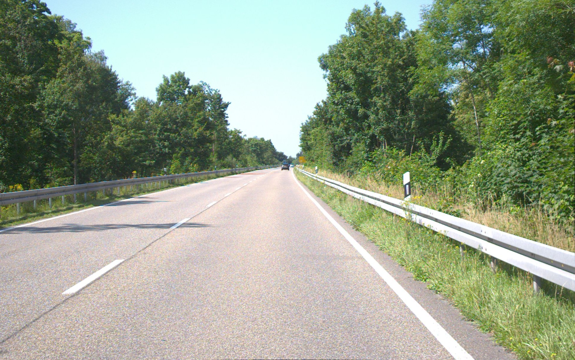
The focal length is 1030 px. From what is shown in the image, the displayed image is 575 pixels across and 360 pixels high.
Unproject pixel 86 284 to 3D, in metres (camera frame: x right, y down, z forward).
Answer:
(-2.48, 1.34, 12.78)

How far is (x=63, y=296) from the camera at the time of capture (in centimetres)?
1175

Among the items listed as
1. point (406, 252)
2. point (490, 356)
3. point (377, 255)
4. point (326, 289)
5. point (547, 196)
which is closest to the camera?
point (490, 356)

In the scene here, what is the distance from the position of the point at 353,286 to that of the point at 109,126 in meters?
57.9

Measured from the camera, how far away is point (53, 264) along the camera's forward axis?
50.8ft

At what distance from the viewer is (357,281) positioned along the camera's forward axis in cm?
1331

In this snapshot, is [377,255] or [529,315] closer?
[529,315]

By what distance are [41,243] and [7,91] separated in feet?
80.6

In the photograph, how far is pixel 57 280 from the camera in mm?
13338

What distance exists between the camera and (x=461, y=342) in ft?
29.0

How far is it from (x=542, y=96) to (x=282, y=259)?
776 cm

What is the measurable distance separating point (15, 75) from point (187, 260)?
29121 mm

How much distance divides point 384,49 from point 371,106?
8565mm

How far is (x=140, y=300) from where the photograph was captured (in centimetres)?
1147

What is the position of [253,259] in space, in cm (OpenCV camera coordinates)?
(-50, 131, 1619)

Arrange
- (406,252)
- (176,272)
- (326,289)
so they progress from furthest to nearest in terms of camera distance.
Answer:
1. (406,252)
2. (176,272)
3. (326,289)

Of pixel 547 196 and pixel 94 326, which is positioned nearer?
pixel 94 326

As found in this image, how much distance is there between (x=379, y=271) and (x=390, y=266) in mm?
554

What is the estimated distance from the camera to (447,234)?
13.4 metres

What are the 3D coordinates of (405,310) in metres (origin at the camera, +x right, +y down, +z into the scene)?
(1.24, 1.39, 10.66)

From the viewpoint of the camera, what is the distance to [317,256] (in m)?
16.9

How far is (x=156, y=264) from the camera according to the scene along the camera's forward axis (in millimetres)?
15421

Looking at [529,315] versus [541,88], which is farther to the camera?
[541,88]
